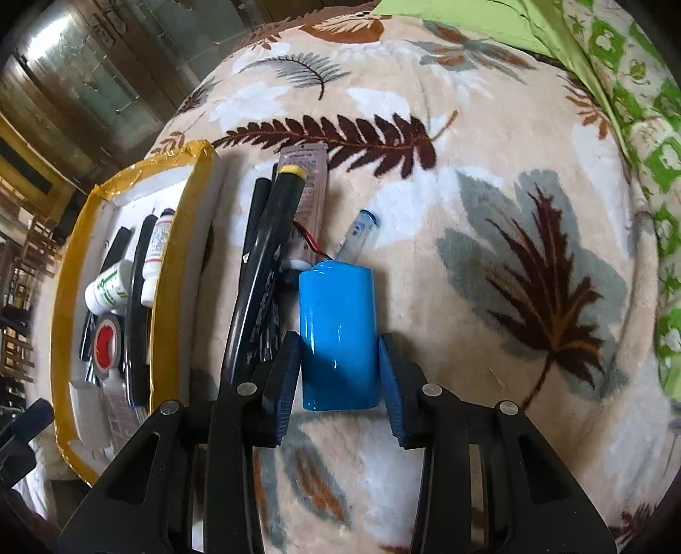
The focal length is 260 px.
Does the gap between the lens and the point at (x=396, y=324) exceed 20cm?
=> no
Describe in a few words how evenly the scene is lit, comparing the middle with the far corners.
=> Bright in the middle, darker at the corners.
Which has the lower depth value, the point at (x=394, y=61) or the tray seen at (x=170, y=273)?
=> The tray seen at (x=170, y=273) is closer.
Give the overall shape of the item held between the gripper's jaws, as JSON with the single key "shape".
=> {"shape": "rectangular block"}
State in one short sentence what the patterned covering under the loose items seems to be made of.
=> It seems to be made of soft, plush fabric.
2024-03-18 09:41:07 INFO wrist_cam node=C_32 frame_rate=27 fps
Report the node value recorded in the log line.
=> The node value in the log line is C_32.
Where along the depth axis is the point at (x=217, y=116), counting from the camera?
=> The point at (x=217, y=116) sits about 24.2cm away.
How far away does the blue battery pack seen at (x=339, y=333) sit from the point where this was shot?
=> Roughly 11.1cm from the viewpoint.
